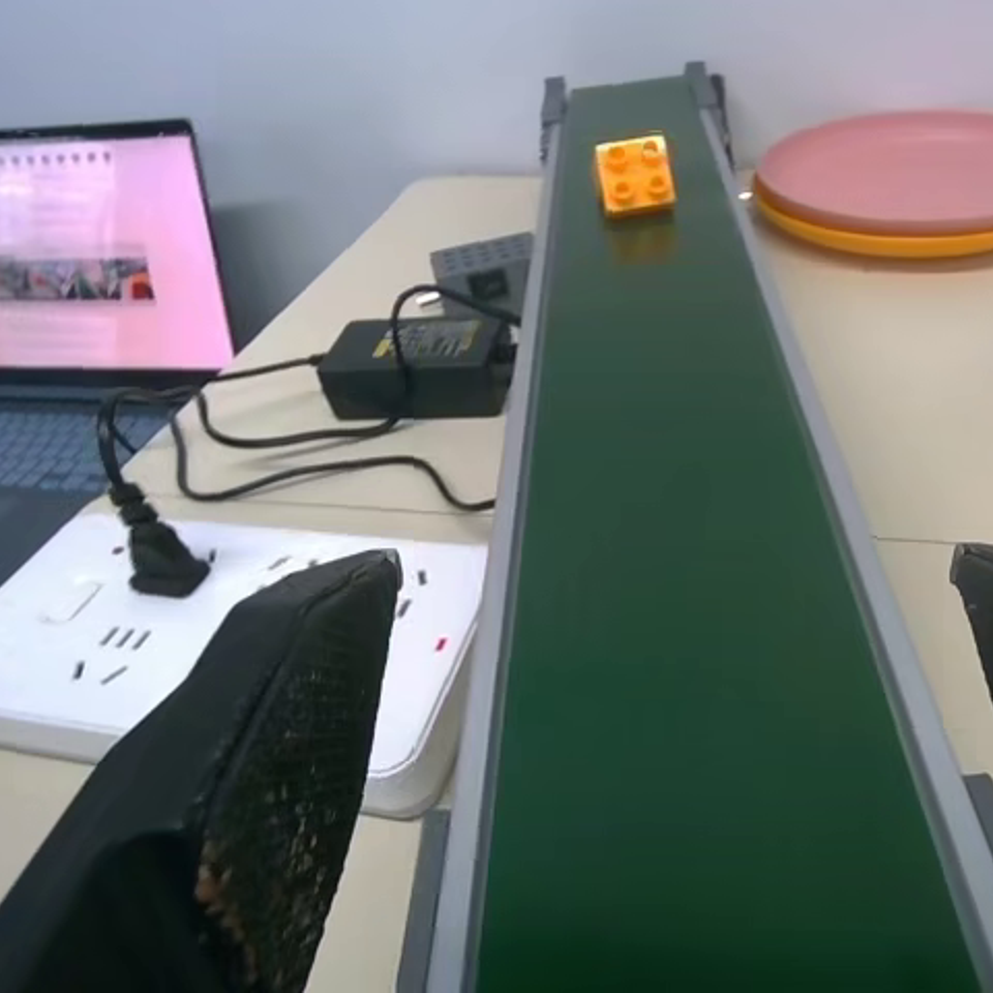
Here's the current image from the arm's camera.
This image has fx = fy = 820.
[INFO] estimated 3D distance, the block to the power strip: 303 mm
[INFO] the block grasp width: 35 mm
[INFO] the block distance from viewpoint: 388 mm
